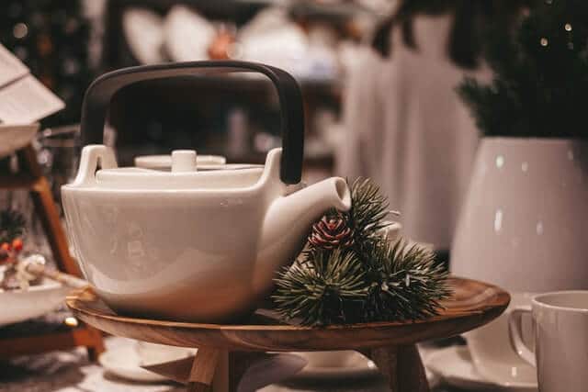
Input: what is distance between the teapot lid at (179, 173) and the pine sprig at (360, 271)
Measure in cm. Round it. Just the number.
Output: 16
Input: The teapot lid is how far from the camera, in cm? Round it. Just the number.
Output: 91
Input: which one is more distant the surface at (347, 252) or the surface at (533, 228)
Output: surface at (533, 228)
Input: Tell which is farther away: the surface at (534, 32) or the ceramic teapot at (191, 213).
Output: surface at (534, 32)
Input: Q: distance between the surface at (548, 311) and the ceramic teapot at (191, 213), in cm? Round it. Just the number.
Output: 30
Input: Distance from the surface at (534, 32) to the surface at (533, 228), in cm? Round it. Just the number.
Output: 20
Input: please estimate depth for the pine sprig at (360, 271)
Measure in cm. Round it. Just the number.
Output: 92
